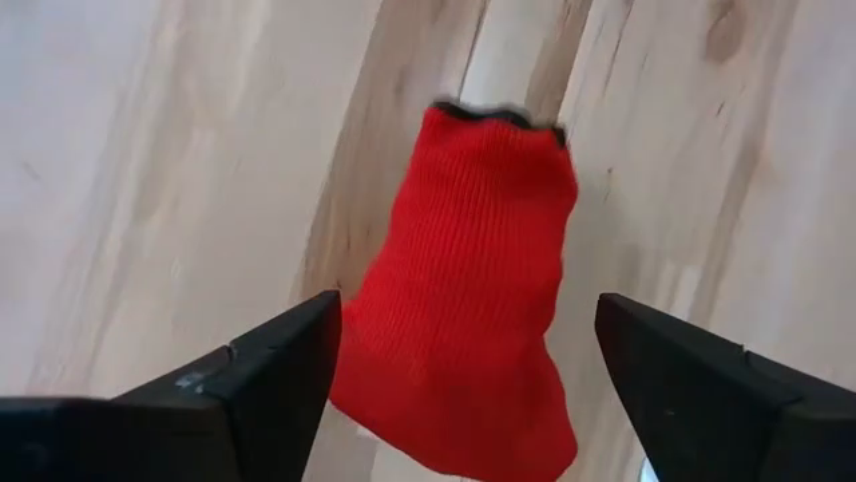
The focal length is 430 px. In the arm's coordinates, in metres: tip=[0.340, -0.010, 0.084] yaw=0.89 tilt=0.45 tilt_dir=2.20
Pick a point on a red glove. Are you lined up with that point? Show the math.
Red glove: at (467, 280)
Where the gripper would land: (457, 314)
Gap right in the image ~ 0.003 m
Gap up in the image ~ 0.010 m
Image right, in the arm's axes = (cos(yaw), sin(yaw)) = (cos(0.89), sin(0.89)) = (0.629, 0.777)
Image up, in the arm's axes = (-sin(yaw), cos(yaw)) = (-0.777, 0.629)
Move = gap right * image right + gap up * image up = 0.003 * (0.629, 0.777) + 0.010 * (-0.777, 0.629) = (-0.006, 0.009) m
New position = tip + move = (0.340, -0.010) + (-0.006, 0.009) = (0.334, -0.001) m
Length of the move = sqrt((-0.006)**2 + 0.009**2) = 0.011 m
Lined up (within 0.02 m)? 0.011 < 0.02, so yes
